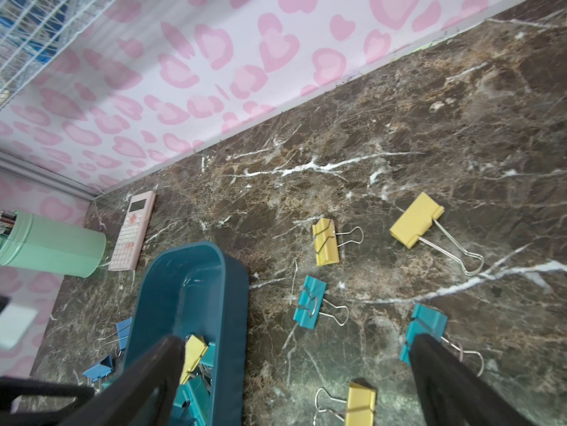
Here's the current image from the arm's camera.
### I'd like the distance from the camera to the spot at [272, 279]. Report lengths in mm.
The depth is 324 millimetres.

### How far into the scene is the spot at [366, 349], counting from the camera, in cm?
That's 23.9 centimetres.

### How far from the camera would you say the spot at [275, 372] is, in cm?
It's about 28.0 centimetres away.

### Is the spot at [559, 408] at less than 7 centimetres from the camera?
no

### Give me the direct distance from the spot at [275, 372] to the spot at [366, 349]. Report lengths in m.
Approximately 0.112 metres.

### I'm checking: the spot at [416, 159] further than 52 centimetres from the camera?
no

